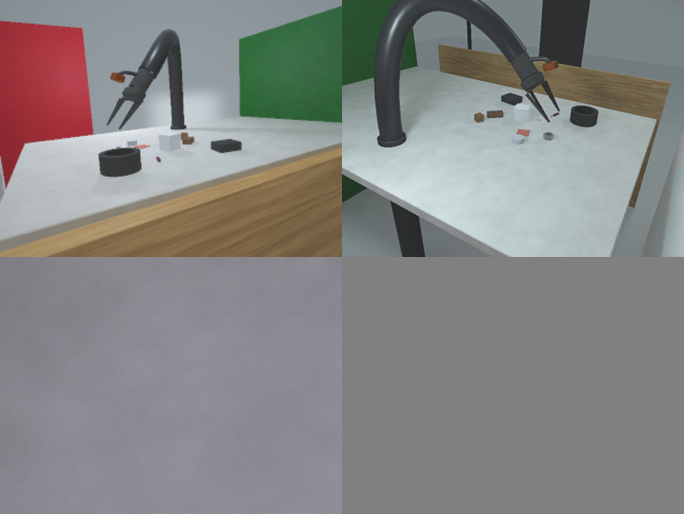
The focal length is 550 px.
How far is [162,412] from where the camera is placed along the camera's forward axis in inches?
10.45

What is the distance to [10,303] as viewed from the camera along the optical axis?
0.295 m

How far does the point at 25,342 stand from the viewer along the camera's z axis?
0.284m

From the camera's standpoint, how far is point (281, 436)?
0.259 metres
